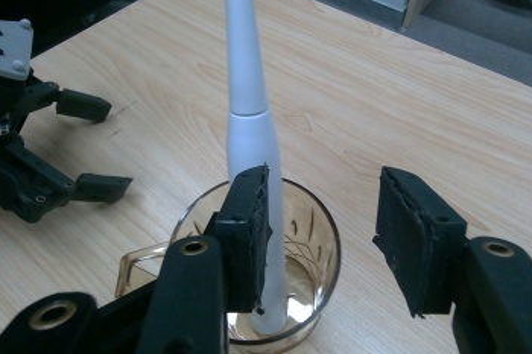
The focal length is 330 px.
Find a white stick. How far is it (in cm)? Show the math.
Position in the image: (253, 145)
Endpoints: (229, 163), (279, 159)
Size in pixels = √((279 − 229)² + (163 − 159)²) = 50 px
True size ≈ 1.9 cm
Distance from the camera = focal length × true size / size in pixels = 330 × 1.9 / 50 = 12.5 cm
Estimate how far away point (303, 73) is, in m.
0.36
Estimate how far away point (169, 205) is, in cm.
27.1
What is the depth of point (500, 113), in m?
0.33
